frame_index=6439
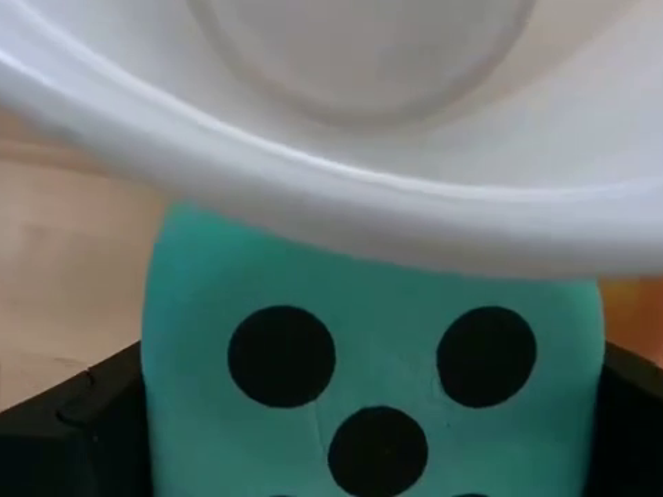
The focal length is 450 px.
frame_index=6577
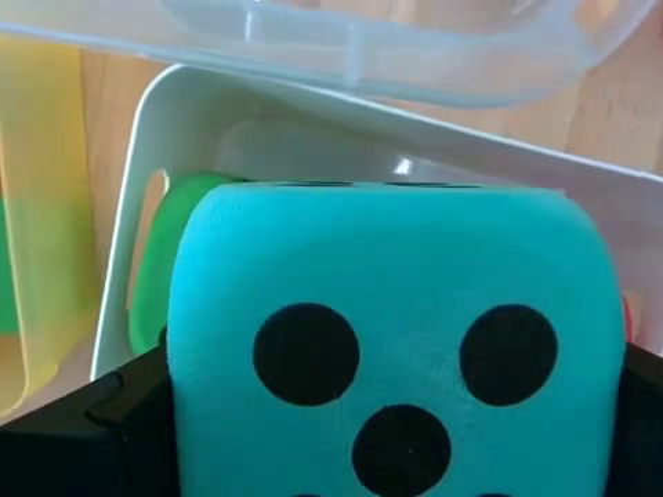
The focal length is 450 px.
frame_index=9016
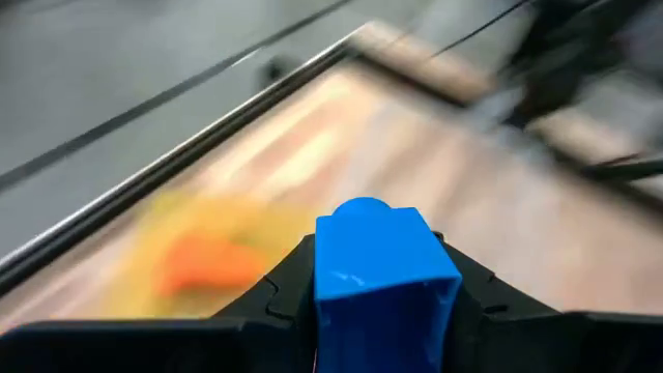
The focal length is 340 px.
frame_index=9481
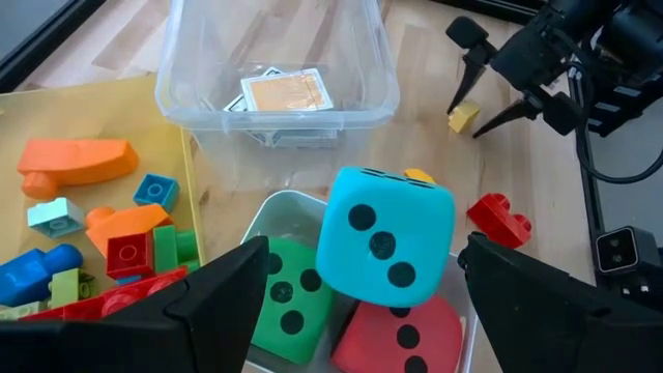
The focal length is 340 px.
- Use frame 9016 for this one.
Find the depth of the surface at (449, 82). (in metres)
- ~0.718 metres
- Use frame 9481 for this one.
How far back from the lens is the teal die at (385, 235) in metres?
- ~0.209 metres
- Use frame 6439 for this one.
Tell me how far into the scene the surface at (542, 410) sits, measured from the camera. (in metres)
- ~0.071 metres
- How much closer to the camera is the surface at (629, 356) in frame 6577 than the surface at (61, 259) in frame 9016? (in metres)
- 0.298 metres
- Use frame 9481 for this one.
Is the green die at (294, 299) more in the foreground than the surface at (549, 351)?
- No
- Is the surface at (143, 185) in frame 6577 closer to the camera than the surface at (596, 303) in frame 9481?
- No
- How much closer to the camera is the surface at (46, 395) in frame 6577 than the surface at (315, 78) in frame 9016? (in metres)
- 0.422 metres
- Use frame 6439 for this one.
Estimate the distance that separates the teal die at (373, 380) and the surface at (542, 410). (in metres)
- ~0.028 metres
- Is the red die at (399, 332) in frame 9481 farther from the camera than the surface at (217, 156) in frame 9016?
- No
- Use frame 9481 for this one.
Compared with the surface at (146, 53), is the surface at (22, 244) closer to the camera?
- Yes
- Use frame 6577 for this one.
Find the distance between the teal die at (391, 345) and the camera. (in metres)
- ~0.068 metres
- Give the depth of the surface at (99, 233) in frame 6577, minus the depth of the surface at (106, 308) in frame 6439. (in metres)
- 0.092 metres
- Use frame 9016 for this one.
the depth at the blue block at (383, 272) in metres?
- ~0.082 metres
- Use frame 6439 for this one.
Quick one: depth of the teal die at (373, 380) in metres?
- ~0.068 metres
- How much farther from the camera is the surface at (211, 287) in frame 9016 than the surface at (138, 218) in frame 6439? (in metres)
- 0.245 metres
